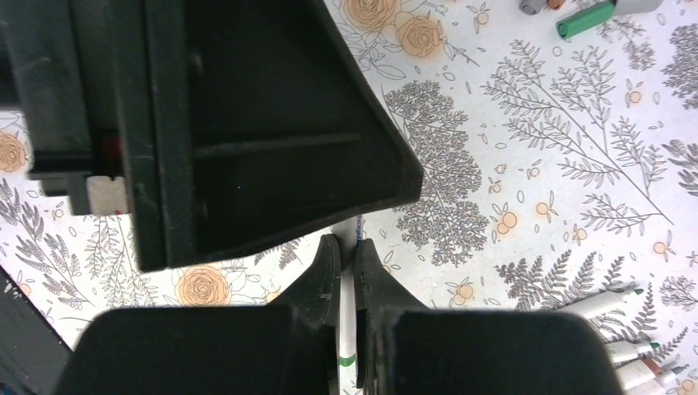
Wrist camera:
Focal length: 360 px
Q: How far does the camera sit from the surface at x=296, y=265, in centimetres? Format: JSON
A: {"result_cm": 25.9}
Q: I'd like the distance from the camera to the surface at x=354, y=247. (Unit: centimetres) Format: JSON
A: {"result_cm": 13.0}
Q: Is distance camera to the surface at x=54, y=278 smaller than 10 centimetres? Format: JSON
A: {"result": false}
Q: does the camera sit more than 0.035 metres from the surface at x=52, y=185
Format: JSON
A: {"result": true}
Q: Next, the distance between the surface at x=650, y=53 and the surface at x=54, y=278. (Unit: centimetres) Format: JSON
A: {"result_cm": 45.6}
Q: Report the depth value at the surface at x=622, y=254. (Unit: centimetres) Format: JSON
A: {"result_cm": 25.1}
